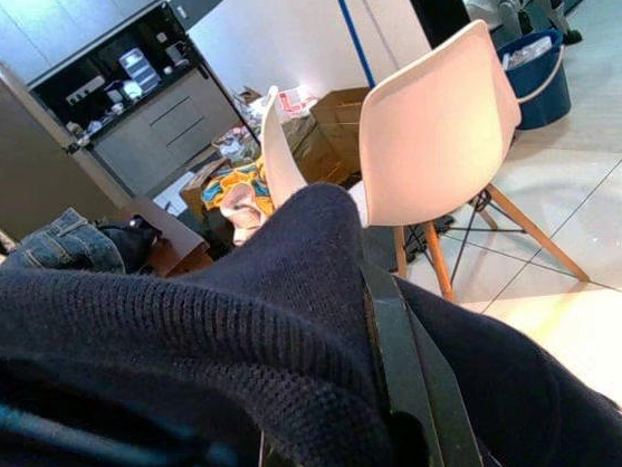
Prompt: how far behind the surface at x=225, y=327, depth-wise, is the surface at x=522, y=288 (meters)?
Response: Just about 1.116m.

Prompt: how far behind the surface at x=283, y=259, depth-wise, is the surface at x=562, y=310 (meters)?
Response: Just about 0.979m.

Prompt: how far behind the surface at x=356, y=266, depth-wise, is the surface at x=585, y=297 (meters)?
Response: Just about 0.964m.

Prompt: Can you tell how far the surface at x=93, y=438 is from the camera (meters)?
Response: That's 0.108m.

Prompt: If you stretched a string from the surface at x=93, y=438 straight to the surface at x=562, y=310, how long would it be (meters)?
Response: Looks like 1.169m.

